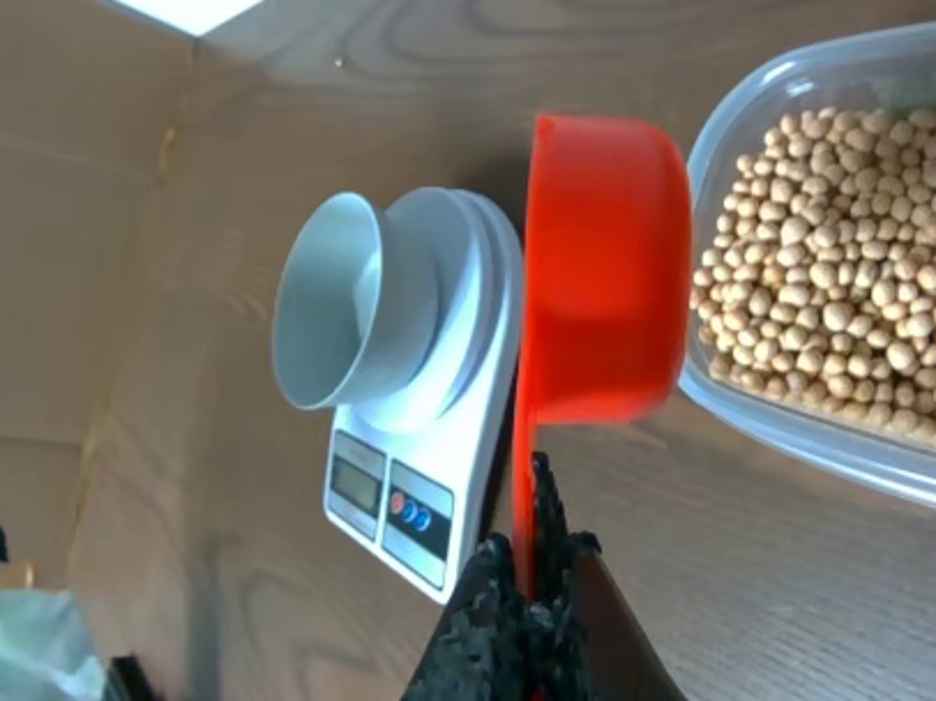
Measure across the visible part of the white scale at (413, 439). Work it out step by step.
Real span ≈ 21.8 cm
Edges: (385, 563), (470, 195)
Apparent span = sqrt((470 - 385)^2 + (563 - 195)^2) = 378 px
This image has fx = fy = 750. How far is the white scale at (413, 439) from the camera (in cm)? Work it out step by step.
Distance = focal length * real span / apparent span = 750 * 21.8 / 378 = 43.3 cm
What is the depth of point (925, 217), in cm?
21.2
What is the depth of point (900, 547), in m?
0.24
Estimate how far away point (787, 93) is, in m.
0.23
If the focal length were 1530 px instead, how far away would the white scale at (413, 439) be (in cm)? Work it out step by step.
Distance = focal length * real span / apparent span = 1530 * 21.8 / 378 = 88.2 cm
